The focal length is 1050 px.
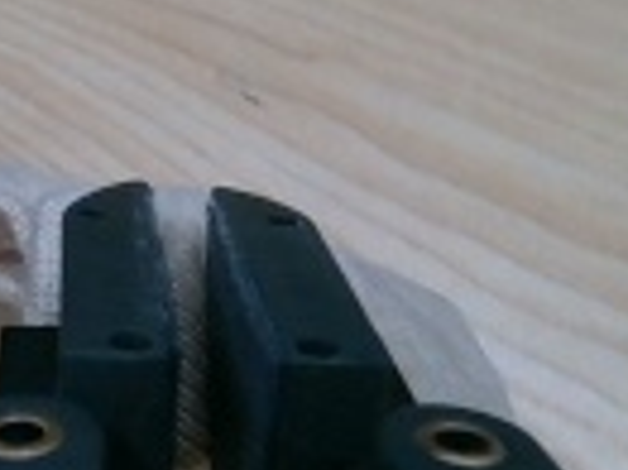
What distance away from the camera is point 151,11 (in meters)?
0.287

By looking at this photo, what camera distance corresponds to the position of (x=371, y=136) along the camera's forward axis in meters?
0.247

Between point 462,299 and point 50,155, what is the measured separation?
10.3 cm

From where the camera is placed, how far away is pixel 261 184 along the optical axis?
0.779 feet

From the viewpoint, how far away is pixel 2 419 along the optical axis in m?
0.070

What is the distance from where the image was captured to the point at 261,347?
8.1cm

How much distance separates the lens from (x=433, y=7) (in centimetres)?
28.0

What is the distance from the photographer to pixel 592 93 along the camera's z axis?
0.830ft

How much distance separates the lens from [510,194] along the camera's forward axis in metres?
0.232

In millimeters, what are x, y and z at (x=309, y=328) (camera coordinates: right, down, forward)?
(-1, 7, 82)

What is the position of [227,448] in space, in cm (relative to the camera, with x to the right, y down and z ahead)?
(-0.8, 1.8, 9.0)

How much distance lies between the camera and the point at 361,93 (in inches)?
10.12

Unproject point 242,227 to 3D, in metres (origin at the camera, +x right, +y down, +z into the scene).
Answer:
(-0.007, -0.001, 0.100)

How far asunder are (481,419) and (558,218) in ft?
0.508

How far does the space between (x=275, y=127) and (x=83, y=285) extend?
0.168 m
